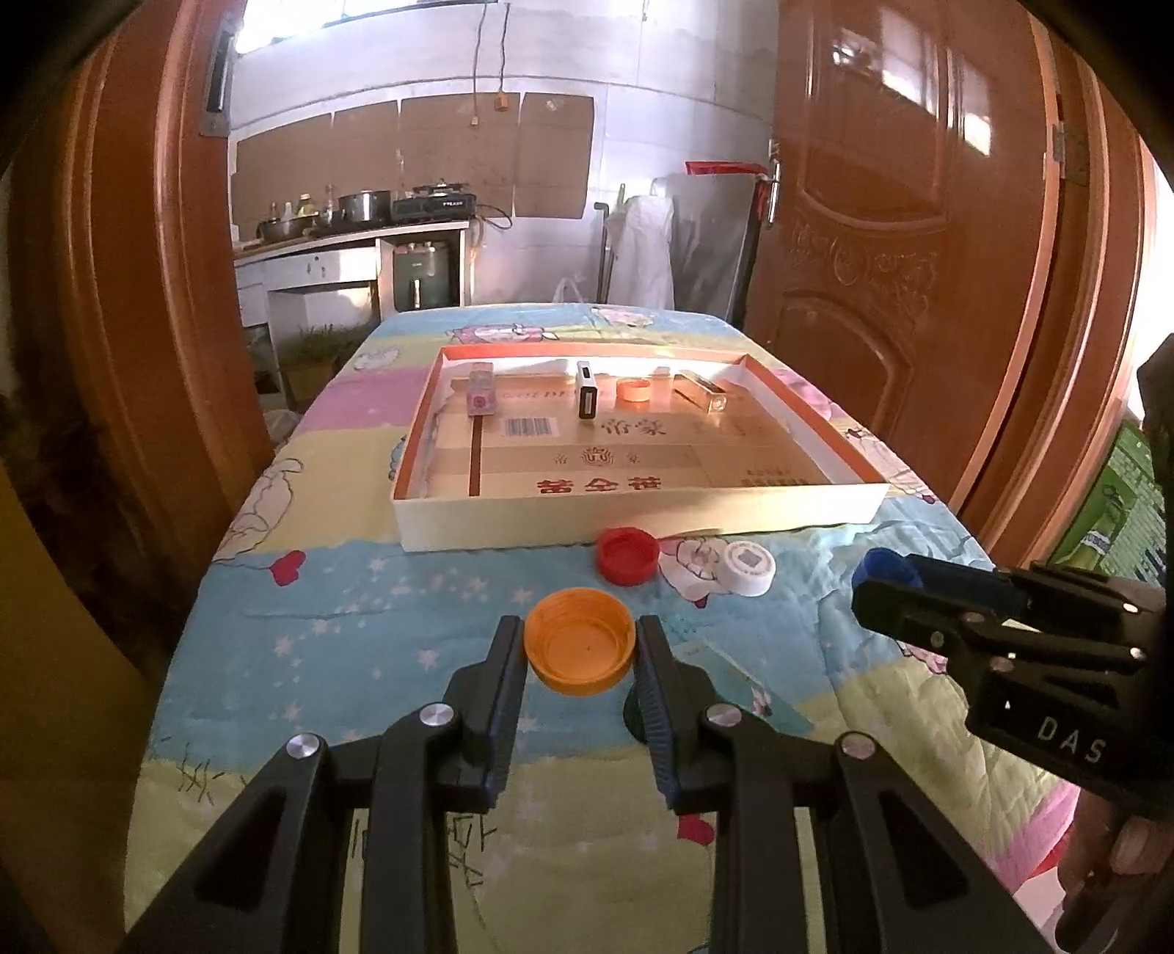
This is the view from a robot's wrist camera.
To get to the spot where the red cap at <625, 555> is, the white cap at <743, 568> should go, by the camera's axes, 5.8 cm left, 0.6 cm up and 1.0 cm forward.
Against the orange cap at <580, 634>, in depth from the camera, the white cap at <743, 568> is farther.
